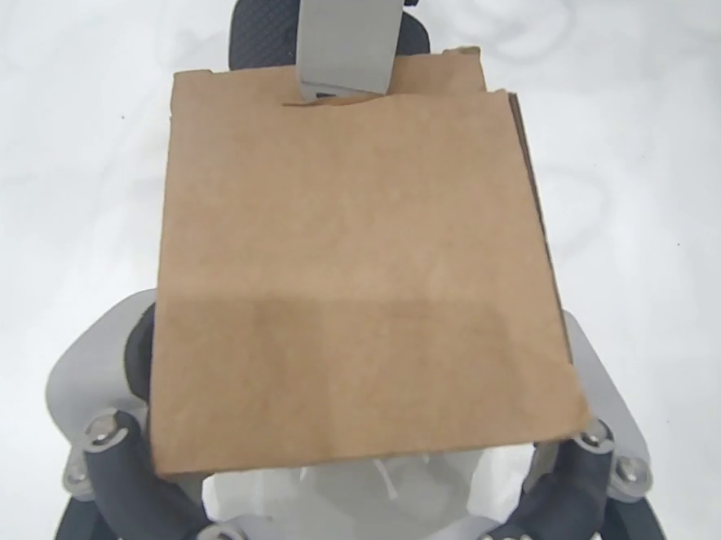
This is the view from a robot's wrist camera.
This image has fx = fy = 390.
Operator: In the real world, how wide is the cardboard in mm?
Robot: About 78 mm.
